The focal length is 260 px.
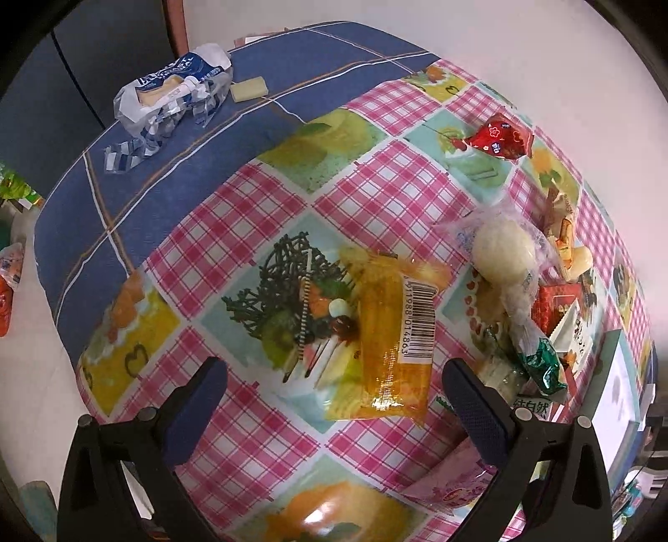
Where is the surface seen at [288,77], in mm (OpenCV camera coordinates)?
(-54, -257, 233)

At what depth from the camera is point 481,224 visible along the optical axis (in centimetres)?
17.5

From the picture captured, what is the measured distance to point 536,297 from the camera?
0.18m

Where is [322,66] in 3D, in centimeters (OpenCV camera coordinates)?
(-1.3, -29.2, 24.6)

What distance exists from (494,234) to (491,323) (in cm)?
7.2

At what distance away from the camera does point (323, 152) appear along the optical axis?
0.20 m

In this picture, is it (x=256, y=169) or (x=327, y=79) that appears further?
(x=327, y=79)

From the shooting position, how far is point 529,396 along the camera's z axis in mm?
143

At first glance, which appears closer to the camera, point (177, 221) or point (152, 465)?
point (152, 465)

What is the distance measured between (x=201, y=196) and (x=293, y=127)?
10.8cm

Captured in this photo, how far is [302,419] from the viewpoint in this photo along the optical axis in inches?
5.93

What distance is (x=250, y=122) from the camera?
0.21 m

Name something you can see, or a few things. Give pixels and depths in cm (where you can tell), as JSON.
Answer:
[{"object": "round bun", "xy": [501, 250], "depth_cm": 15.7}, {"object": "blue-and-white wrapper", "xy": [171, 92]}, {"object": "yellow packet", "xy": [393, 334], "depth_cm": 12.6}, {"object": "small pale block", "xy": [249, 89], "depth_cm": 20.9}, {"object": "red packet", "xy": [499, 138], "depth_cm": 20.7}, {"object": "checked tablecloth", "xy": [267, 217], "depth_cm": 18.0}]

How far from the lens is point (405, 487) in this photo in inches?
5.58

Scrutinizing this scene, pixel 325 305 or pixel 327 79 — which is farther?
pixel 327 79

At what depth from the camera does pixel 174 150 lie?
192mm

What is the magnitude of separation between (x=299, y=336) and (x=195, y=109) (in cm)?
24.7

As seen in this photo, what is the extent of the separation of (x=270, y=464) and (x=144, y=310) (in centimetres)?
14.1
